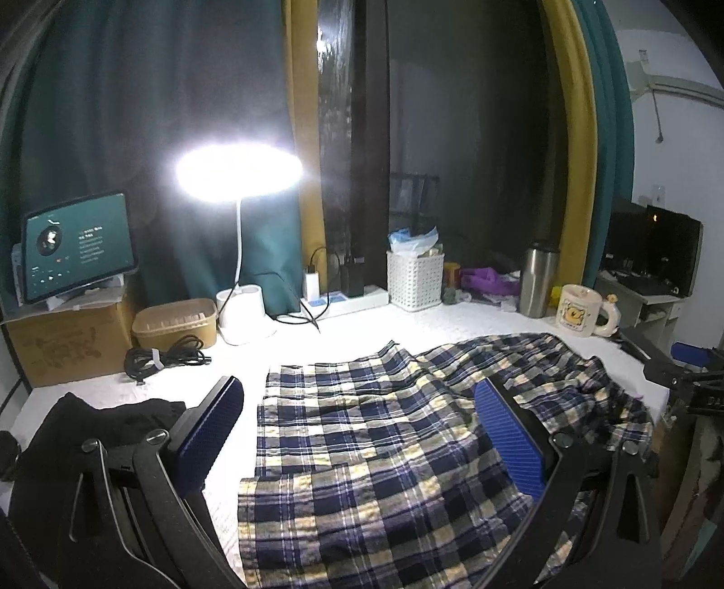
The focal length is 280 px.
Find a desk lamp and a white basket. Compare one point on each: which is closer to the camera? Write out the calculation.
Desk lamp: at (227, 172), depth ≈ 30.3 cm
White basket: at (413, 279), depth ≈ 55.2 cm
Comparison: 30.3 < 55.2
Closer: desk lamp
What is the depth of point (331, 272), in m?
0.601
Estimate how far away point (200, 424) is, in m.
0.069
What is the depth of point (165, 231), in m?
0.399
